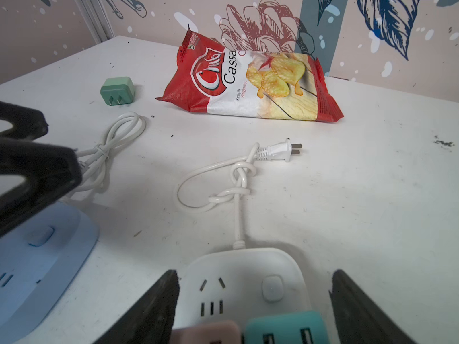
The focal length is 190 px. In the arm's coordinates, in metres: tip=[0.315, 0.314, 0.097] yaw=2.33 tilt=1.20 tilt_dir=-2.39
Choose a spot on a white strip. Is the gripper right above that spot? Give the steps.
White strip: at (236, 261)
Spot straight below the gripper: (252, 303)
Error right in the image ≈ -0.012 m
Error up in the image ≈ 0.027 m
Image right, in the arm's axes = (cos(yaw), sin(yaw)) = (cos(2.33), sin(2.33)) = (-0.688, 0.725)
Image up, in the arm's axes = (-sin(yaw), cos(yaw)) = (-0.725, -0.688)
Move = error right * image right + error up * image up = -0.012 * (-0.688, 0.725) + 0.027 * (-0.725, -0.688) = (-0.011, -0.027) m
Target = tip + move = (0.315, 0.314) + (-0.011, -0.027) = (0.304, 0.287) m
Length of the move = sqrt((-0.011)^2 + (-0.027)^2) = 0.029 m
Lined up (within 0.02 m)? 0.029 >= 0.02, so no
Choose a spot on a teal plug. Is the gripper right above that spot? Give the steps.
Teal plug: at (284, 330)
Spot straight below the gripper: (252, 303)
Error right in the image ≈ 0.016 m
Error up in the image ≈ -0.018 m
Image right, in the arm's axes = (cos(yaw), sin(yaw)) = (cos(2.33), sin(2.33)) = (-0.688, 0.725)
Image up, in the arm's axes = (-sin(yaw), cos(yaw)) = (-0.725, -0.688)
Move = error right * image right + error up * image up = 0.016 * (-0.688, 0.725) + (-0.018) * (-0.725, -0.688) = (0.002, 0.024) m
Target = tip + move = (0.315, 0.314) + (0.002, 0.024) = (0.317, 0.338) m
Length of the move = sqrt(0.002^2 + 0.024^2) = 0.024 m
Lined up (within 0.02 m)? 0.024 >= 0.02, so no
